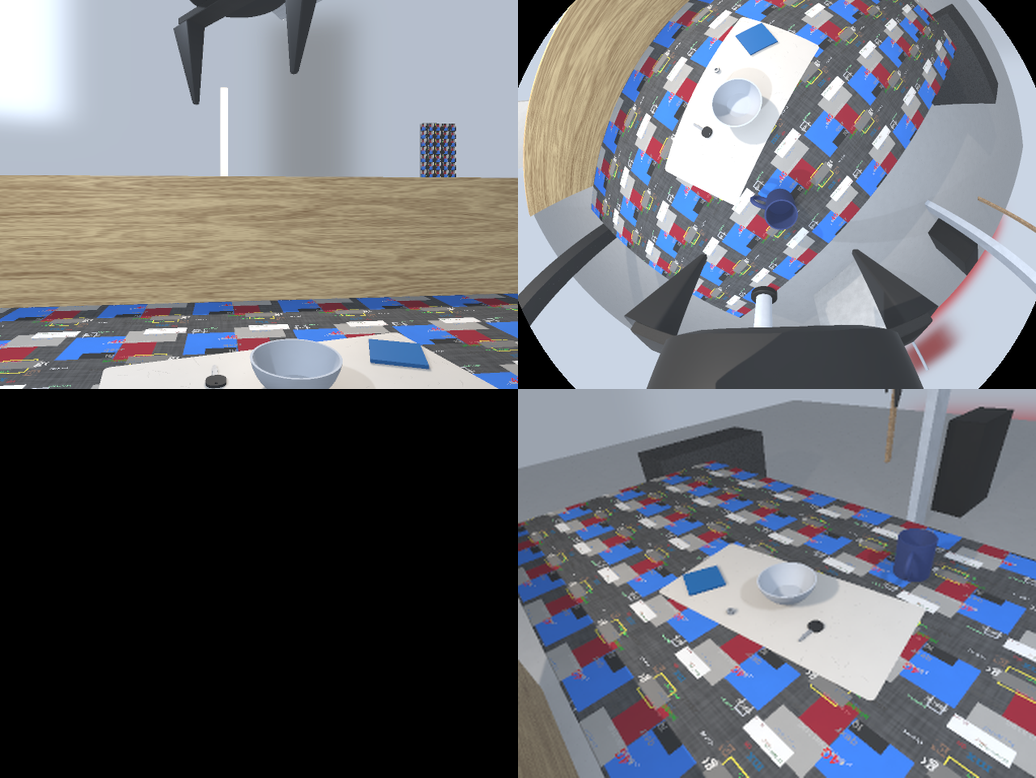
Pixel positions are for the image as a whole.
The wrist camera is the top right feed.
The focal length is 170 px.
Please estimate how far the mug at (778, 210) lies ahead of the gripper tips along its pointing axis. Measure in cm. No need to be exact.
About 31 centimetres.
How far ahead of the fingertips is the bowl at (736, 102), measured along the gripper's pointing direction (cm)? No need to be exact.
About 30 centimetres.
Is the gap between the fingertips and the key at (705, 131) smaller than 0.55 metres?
Yes.
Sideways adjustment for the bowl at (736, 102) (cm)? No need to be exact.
Left 9 centimetres.
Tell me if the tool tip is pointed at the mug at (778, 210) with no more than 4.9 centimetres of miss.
No.
